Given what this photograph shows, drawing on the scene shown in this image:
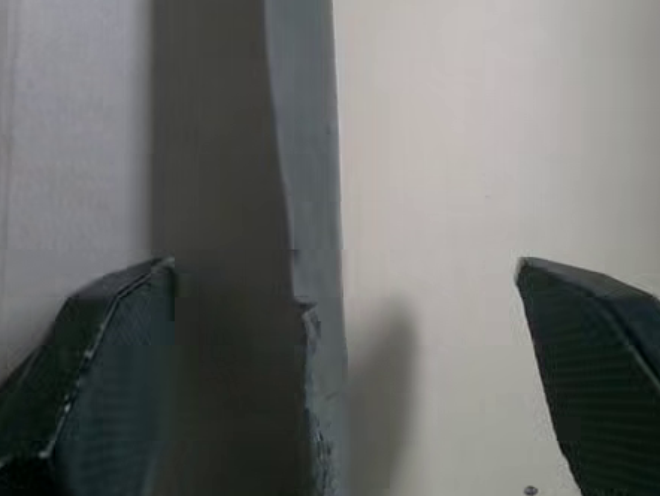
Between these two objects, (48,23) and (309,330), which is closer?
(309,330)

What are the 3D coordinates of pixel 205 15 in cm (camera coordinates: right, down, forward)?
(-2.6, -4.9, 12.1)

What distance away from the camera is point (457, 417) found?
12.0 centimetres

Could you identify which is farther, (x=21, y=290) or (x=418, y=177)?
(x=418, y=177)

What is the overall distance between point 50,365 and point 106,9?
0.271 ft

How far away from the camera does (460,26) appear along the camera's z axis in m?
0.14

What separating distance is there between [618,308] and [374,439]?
55 millimetres

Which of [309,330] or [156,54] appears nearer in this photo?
[309,330]

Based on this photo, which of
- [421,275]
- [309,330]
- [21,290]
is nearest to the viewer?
[309,330]

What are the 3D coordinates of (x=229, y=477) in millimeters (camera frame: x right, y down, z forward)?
(-17, 39, 100)

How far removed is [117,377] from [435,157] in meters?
0.09

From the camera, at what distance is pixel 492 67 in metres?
0.14

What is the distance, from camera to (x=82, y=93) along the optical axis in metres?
0.11

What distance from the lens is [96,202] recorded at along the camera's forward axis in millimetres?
108

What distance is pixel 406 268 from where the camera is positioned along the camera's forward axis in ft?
0.41

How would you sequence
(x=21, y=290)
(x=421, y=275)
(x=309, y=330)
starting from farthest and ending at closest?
(x=421, y=275) > (x=21, y=290) > (x=309, y=330)

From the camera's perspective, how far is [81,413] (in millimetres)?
61

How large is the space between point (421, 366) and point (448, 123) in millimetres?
55

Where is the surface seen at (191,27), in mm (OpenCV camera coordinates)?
(-29, -46, 120)

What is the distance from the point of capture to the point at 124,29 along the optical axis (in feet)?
0.38

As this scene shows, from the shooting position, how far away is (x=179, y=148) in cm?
11.4

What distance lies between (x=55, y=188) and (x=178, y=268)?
0.090 feet

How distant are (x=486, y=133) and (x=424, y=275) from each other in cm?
3.8
